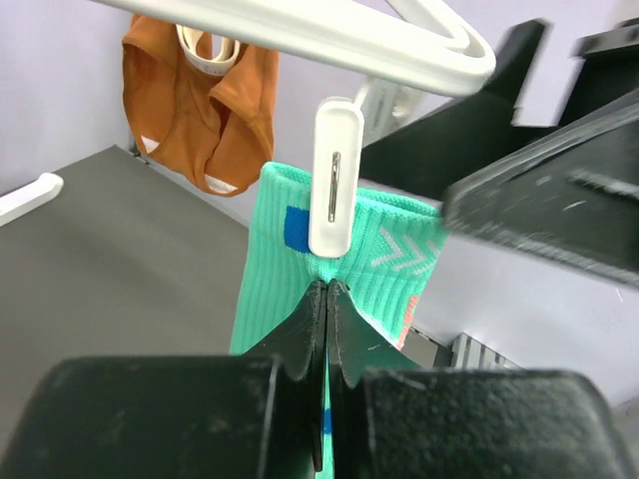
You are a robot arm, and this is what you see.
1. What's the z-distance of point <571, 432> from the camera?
About 30 millimetres.
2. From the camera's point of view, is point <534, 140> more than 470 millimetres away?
Nope.
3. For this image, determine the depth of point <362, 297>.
About 145 millimetres.
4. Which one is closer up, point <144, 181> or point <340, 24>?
Point <340, 24>.
